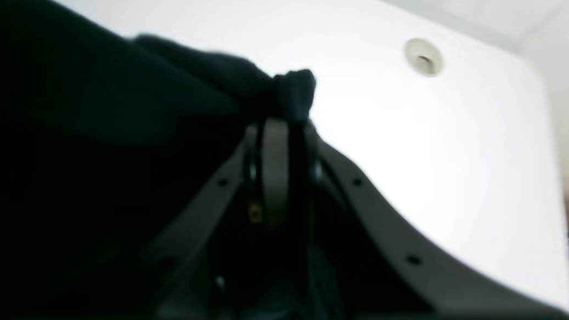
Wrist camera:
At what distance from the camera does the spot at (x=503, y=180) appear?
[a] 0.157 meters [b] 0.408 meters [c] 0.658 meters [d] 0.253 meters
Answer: [b] 0.408 meters
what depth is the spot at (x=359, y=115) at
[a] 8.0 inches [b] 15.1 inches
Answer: [b] 15.1 inches
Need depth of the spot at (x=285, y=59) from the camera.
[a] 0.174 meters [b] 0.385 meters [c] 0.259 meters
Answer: [b] 0.385 meters
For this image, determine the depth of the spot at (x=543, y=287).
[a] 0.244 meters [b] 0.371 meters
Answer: [b] 0.371 meters
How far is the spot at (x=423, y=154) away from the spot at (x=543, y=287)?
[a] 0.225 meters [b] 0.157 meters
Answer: [a] 0.225 meters
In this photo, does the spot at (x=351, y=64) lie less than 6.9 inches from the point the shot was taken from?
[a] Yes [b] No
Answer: [b] No
